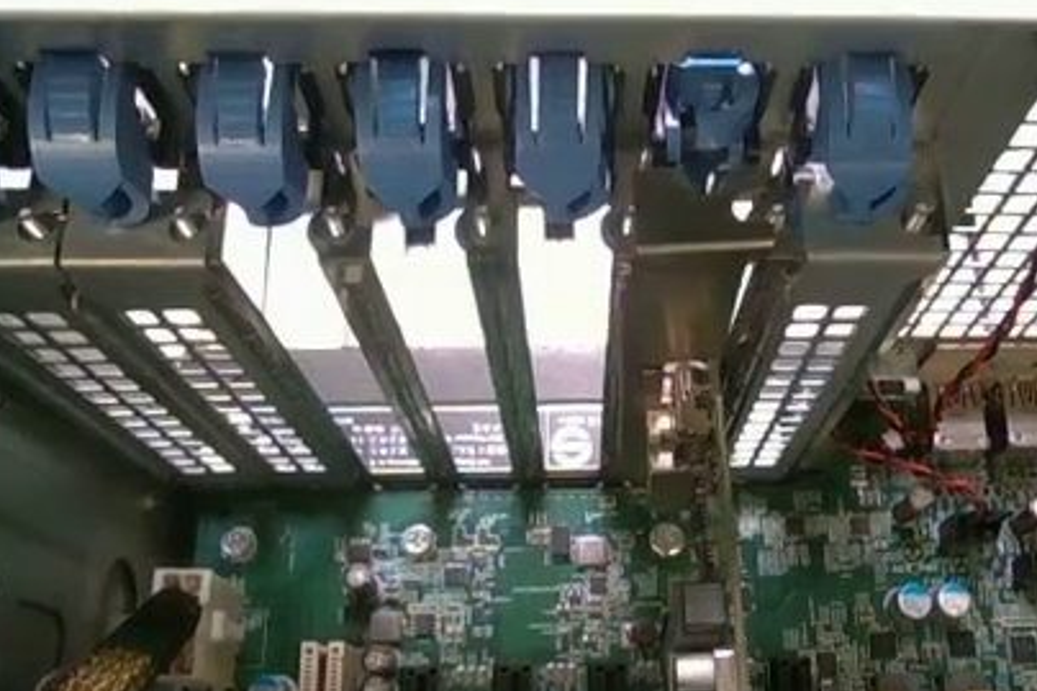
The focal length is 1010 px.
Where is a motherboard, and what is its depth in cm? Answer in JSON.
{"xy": [450, 581], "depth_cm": 23.6}
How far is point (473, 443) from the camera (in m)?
0.218
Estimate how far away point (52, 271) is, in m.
0.137
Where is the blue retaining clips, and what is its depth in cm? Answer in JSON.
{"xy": [563, 119], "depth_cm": 12.9}
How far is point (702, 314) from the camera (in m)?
0.157
